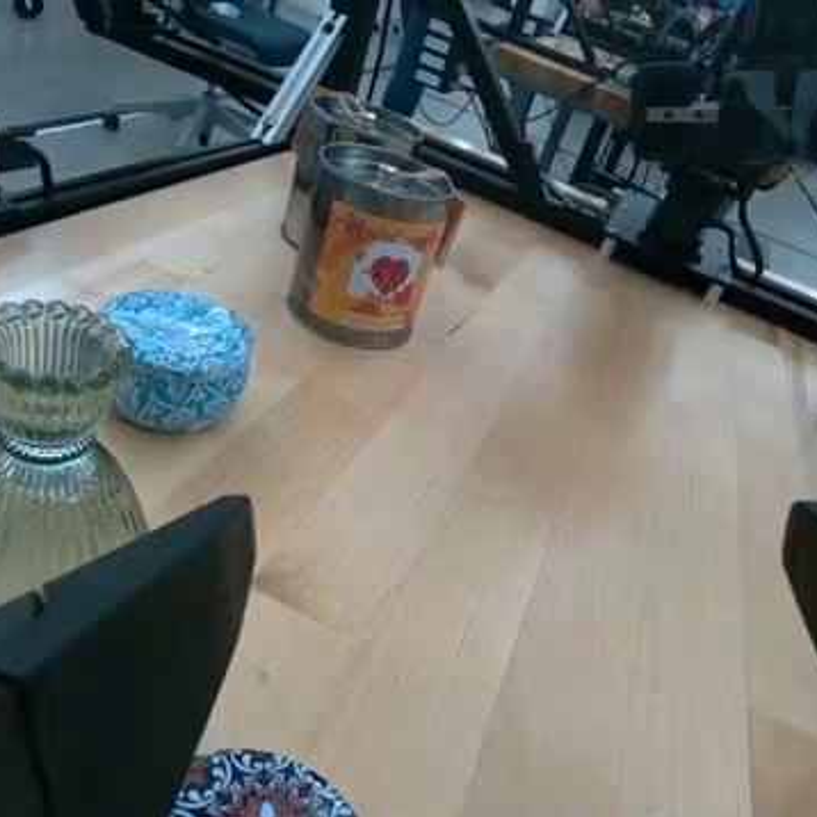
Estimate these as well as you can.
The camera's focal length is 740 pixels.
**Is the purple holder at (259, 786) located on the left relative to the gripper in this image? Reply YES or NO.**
YES

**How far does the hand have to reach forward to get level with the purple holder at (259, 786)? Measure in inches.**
1.1 in

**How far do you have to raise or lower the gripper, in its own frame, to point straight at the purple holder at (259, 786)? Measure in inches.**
3.1 in down

